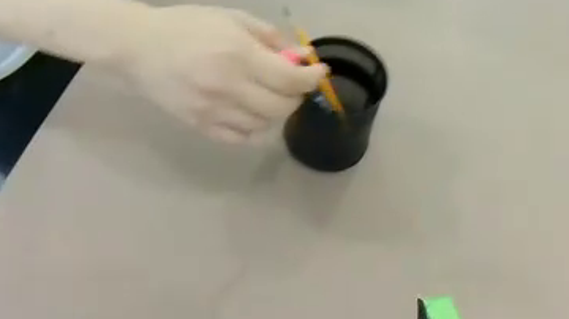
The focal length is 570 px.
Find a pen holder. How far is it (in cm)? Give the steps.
Position in the image: (324, 139)
Opposite edges: (315, 169), (358, 42)
Apparent size = sqrt((358 - 315)^2 + (169 - 42)^2) = 134 px
Actual size: about 12.2 cm
Depth = focal length * actual size / apparent size = 570 * 12.2 / 134 = 51.9 cm
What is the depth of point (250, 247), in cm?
49.9
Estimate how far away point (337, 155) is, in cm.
50.7
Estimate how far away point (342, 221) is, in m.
0.510
